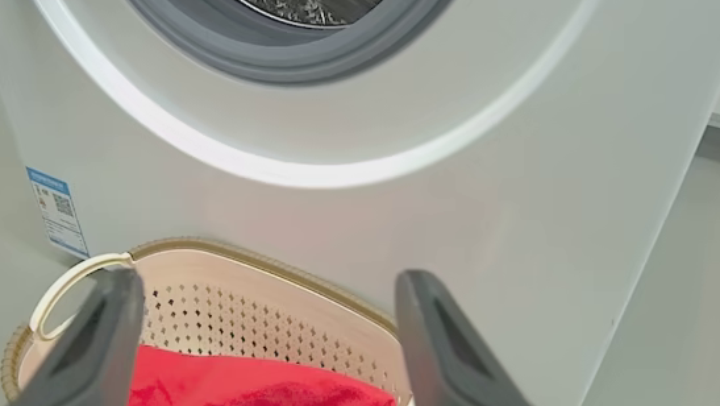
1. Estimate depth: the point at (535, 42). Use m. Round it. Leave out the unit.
0.37
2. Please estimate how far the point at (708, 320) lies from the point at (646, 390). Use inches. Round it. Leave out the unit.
5
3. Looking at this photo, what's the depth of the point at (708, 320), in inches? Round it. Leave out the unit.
28
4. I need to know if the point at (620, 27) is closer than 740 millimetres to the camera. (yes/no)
Yes.
